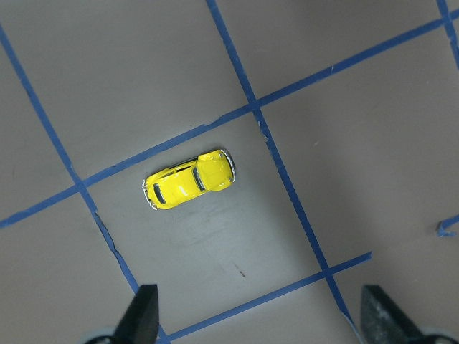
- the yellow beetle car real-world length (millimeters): 115
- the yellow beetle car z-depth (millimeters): 382
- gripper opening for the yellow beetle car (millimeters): 44
